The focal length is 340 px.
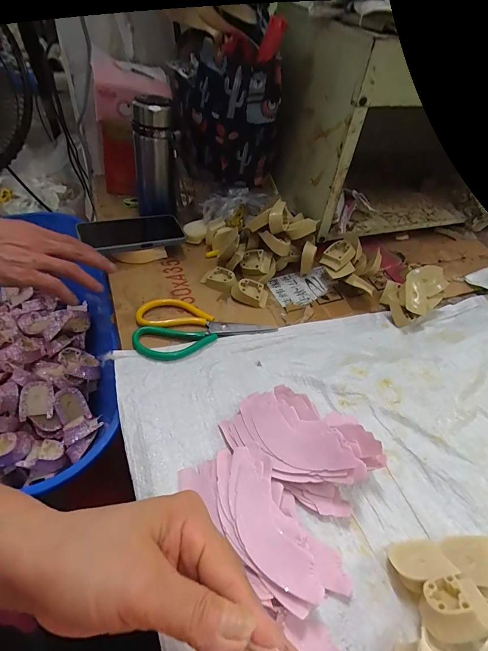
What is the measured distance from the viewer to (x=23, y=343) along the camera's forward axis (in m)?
0.54

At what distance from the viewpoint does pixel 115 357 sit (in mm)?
423

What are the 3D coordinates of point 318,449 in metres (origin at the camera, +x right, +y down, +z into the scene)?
(0.074, 0.123, 0.339)

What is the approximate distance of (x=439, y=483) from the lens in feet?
1.21

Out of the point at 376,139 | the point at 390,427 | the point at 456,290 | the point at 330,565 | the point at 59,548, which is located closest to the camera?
the point at 59,548

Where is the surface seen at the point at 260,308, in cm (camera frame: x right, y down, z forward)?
(2.5, -2.5, 51.8)

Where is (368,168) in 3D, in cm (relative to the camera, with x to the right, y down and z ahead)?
(27.7, -34.9, 75.5)

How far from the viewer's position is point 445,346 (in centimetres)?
48.1

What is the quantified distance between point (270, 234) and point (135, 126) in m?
0.27

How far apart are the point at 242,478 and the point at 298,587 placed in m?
0.10

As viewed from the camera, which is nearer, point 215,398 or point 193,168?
point 215,398

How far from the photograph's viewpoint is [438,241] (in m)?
0.69

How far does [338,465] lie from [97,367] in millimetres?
395

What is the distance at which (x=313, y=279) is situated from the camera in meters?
0.58

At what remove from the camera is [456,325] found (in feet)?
1.71

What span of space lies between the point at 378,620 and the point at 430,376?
0.27 meters

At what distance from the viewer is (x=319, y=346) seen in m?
0.48

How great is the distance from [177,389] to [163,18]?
0.62 m

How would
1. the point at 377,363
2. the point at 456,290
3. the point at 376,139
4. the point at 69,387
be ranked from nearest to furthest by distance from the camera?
the point at 377,363
the point at 69,387
the point at 456,290
the point at 376,139

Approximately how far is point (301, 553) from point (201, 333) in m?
0.28

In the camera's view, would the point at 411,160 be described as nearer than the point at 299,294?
No

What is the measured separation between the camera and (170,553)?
170mm

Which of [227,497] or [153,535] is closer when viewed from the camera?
[153,535]
